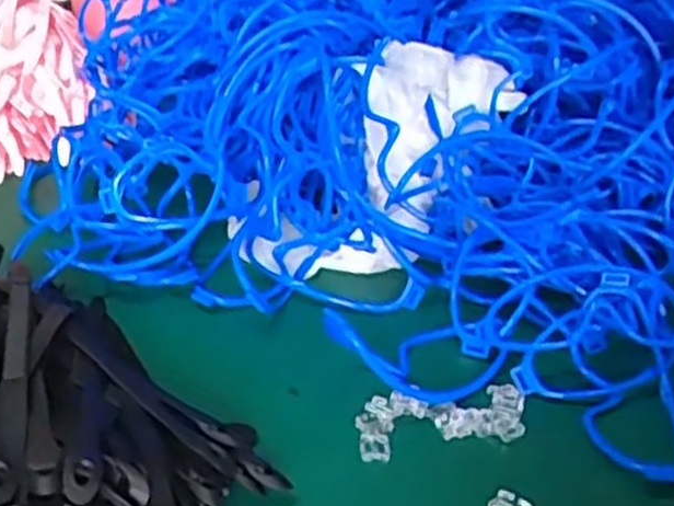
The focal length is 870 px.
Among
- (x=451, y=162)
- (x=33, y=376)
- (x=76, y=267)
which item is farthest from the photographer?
(x=451, y=162)

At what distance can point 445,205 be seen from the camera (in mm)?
674

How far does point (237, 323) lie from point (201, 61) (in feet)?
1.116

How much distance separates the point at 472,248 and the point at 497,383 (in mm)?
135

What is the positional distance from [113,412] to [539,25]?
1.578ft

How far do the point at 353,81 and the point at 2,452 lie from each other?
40.5cm

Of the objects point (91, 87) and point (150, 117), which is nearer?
point (150, 117)

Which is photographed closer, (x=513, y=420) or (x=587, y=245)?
(x=513, y=420)

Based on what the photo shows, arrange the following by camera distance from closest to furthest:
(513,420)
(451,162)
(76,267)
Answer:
1. (513,420)
2. (76,267)
3. (451,162)

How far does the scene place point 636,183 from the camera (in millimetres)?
704

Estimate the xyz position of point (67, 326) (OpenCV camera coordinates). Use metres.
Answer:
(-0.159, 0.043, 0.503)

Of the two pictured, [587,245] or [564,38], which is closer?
[587,245]

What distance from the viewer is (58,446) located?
0.407 metres

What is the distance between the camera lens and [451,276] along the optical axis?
663mm

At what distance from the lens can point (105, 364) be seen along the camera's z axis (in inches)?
19.57

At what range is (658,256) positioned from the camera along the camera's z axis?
695mm

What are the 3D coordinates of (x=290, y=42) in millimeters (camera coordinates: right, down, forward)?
(-38, -166, 699)

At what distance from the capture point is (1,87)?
803mm

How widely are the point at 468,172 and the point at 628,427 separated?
232 millimetres

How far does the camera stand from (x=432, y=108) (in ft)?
2.251

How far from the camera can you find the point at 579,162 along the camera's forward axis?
2.284ft

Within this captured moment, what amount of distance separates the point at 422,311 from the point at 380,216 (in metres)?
0.078

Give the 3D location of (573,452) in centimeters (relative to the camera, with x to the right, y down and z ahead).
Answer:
(14.0, 11.9, 52.9)
